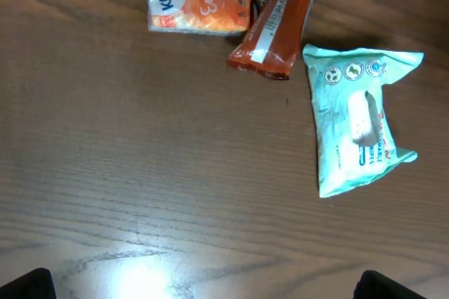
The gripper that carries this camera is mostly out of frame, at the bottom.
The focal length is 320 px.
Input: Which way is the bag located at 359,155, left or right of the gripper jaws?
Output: right
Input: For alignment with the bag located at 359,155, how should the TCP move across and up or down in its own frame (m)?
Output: 0.130 to the right, then 0.027 down
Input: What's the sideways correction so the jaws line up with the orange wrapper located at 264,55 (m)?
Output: 0.044 to the right
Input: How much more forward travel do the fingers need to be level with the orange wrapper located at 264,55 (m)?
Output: 0.168
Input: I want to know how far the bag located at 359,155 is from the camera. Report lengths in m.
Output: 0.261
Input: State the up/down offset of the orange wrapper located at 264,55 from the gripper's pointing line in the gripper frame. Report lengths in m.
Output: 0.051 up
